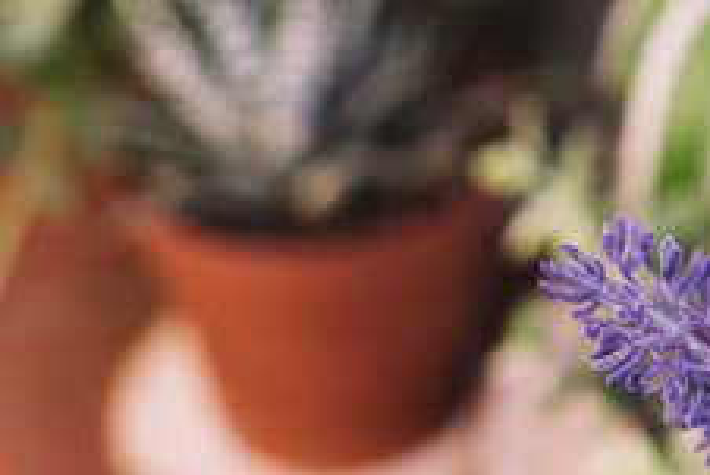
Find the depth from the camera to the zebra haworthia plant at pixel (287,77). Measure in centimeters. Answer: 78.4 cm
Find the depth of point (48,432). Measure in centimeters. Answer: 84.1 cm
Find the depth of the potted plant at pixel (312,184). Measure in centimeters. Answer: 78.1 cm
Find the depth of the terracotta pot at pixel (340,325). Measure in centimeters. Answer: 77.3 cm
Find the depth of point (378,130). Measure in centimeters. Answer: 81.1 cm
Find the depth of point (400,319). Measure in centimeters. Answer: 78.1 cm
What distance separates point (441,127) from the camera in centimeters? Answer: 81.4 cm
